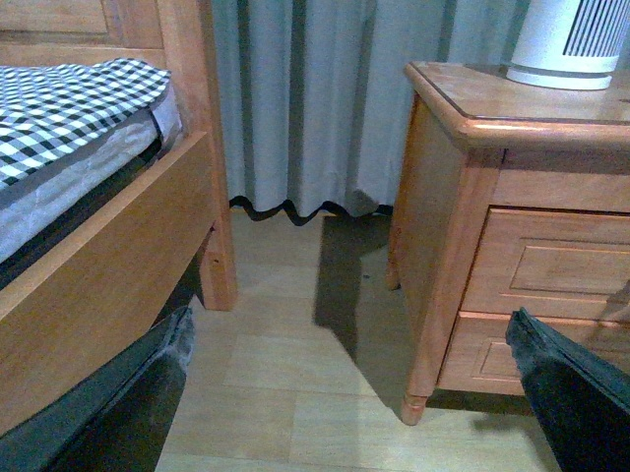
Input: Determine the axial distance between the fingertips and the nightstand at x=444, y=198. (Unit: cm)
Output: The along-axis distance from the fingertips to the nightstand at x=444, y=198 works out to 33.7 cm.
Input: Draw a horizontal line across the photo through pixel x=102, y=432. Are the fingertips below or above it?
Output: In the photo, the fingertips are above pixel x=102, y=432.
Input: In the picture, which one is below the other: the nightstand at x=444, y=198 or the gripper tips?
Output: In the picture, the gripper tips are below the nightstand at x=444, y=198.
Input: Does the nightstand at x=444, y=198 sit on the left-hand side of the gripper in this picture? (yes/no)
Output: No
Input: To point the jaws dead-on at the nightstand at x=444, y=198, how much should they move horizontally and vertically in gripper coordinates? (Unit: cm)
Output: The sideways and vertical offset from the gripper's axis to the nightstand at x=444, y=198 is 14.1 cm right and 11.2 cm down.
